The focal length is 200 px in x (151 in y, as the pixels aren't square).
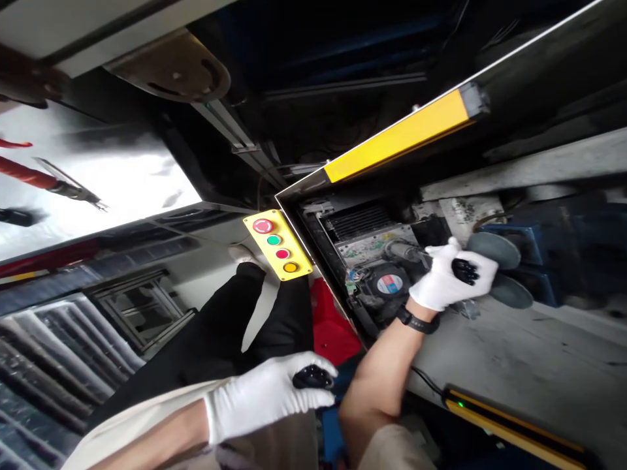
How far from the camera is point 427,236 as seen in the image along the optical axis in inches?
22.30

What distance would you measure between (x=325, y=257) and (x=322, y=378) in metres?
0.319

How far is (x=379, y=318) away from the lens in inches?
23.73

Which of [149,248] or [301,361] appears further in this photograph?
[149,248]

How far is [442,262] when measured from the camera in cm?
27.1

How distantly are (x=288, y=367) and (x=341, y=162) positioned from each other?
1.143ft

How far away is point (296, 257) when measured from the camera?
1.393 ft

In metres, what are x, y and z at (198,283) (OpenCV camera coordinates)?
(-0.673, 0.377, 1.279)

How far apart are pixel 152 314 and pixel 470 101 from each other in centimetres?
179.5

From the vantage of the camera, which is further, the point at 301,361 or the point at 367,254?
the point at 367,254

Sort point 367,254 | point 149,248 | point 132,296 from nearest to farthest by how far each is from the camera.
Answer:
point 367,254 < point 149,248 < point 132,296

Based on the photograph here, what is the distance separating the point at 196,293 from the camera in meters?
1.288

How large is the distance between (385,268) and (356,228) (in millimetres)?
172

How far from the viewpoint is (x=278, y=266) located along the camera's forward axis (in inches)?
16.74

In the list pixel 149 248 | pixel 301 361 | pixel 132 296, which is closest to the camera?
pixel 301 361

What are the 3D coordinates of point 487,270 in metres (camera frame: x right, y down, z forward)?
(0.231, 0.063, 0.248)

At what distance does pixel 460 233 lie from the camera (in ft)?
1.629

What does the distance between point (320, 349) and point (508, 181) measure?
0.991 m

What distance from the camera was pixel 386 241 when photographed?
484 mm

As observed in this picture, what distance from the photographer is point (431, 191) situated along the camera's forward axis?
525mm

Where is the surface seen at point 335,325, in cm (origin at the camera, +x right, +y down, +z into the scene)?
(9.7, 51.4, 86.4)

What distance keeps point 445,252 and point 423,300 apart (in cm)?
10.5
